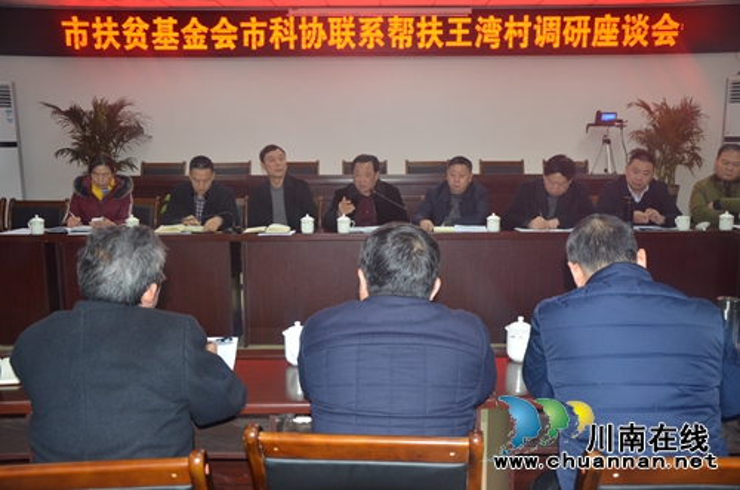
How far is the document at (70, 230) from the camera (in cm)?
494.2
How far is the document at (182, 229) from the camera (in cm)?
495.2
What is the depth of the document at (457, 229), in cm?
504.1
